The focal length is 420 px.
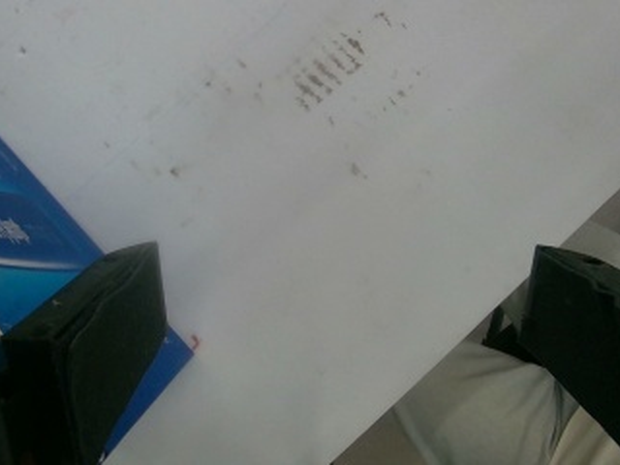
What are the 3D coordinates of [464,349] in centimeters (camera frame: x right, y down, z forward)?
(18.5, 14.1, 50.8)

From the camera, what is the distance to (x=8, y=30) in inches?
12.89

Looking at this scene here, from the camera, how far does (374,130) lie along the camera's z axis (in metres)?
0.346

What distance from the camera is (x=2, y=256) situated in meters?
0.204

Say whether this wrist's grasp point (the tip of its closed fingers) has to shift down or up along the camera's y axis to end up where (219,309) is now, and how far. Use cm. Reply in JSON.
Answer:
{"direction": "down", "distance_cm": 5.3}

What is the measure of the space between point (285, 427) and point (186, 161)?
0.226 m

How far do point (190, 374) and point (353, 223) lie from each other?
0.176m

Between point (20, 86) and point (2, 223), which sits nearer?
point (2, 223)

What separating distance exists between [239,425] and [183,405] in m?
0.047

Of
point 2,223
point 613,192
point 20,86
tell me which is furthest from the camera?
point 613,192

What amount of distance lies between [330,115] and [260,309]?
0.166 m

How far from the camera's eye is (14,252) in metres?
0.216

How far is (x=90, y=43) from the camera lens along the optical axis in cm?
33.2

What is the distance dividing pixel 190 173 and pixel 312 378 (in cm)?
19.1

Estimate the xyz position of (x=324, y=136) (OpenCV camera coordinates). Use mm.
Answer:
(12, -78, 343)

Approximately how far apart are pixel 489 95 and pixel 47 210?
1.168 ft

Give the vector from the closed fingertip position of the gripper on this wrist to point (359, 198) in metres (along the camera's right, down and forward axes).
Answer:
(0.033, -0.035, 0.230)

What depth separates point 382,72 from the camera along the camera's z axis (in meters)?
0.348

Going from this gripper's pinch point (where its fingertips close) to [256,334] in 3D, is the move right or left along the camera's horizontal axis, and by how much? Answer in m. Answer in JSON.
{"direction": "left", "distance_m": 0.049}

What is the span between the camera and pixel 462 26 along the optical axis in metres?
0.354

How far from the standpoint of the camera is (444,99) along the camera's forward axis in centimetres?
35.1

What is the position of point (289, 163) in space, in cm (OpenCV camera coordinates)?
(-1.6, -5.5, 34.0)

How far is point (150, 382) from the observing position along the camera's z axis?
0.240 metres

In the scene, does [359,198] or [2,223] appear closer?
[2,223]

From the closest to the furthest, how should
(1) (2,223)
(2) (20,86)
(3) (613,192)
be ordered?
(1) (2,223) → (2) (20,86) → (3) (613,192)

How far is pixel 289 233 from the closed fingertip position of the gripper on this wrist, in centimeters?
22.6
